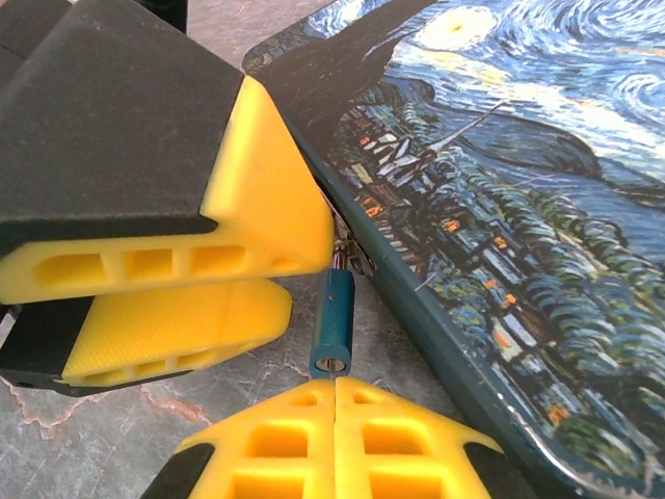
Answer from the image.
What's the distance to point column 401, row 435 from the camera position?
About 0.07 metres.
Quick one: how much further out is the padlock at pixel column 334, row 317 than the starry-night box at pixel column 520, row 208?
About 0.03 metres.
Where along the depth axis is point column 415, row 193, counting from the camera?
About 0.09 metres.
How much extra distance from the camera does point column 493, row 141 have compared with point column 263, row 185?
About 0.02 metres.
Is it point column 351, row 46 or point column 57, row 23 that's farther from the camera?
Point column 351, row 46.
